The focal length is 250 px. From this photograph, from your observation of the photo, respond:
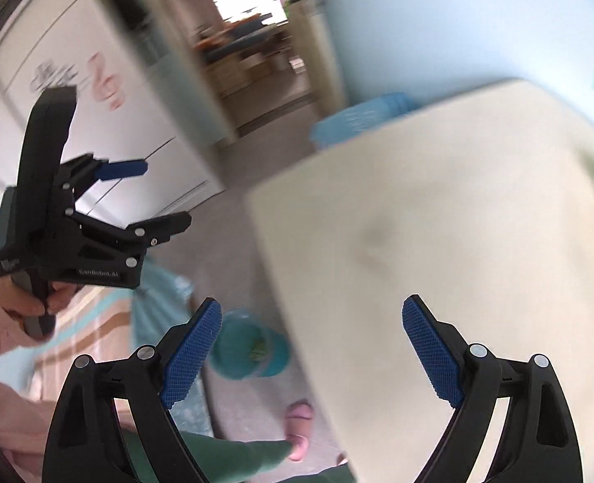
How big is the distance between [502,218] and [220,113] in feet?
5.777

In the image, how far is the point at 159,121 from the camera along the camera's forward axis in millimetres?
1010

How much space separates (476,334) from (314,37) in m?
1.268

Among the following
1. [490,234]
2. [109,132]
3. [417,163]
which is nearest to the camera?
[490,234]

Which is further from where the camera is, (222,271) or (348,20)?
(222,271)

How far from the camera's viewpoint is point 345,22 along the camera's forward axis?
776mm

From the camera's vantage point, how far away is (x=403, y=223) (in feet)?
0.885

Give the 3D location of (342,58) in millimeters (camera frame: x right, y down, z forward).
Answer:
(220, -938, 1023)

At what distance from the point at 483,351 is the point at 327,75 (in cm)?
132.9

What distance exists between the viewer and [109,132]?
36.44 inches

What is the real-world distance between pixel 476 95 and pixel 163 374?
0.530 metres

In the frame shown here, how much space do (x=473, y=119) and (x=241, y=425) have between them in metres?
1.171

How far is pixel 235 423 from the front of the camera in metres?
0.797

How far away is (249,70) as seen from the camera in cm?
225.5

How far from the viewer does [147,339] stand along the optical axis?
0.698 metres

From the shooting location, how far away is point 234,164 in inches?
65.94

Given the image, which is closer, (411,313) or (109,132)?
(411,313)

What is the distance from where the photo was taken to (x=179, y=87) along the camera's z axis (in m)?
1.269

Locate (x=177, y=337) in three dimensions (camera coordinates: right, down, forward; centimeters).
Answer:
(-4.5, 3.6, 8.2)

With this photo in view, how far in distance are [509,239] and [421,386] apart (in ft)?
0.610

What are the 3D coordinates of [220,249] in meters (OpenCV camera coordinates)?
(-0.409, 0.043, 1.303)

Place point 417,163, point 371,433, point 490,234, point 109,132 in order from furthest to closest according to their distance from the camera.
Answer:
point 109,132 → point 417,163 → point 490,234 → point 371,433

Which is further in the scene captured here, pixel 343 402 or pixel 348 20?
pixel 348 20
